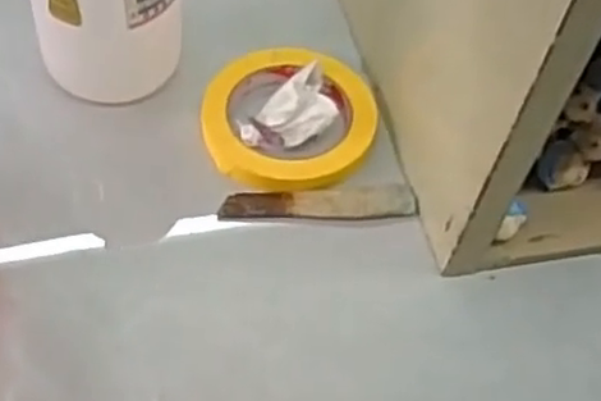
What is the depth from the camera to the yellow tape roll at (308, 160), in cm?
55.3
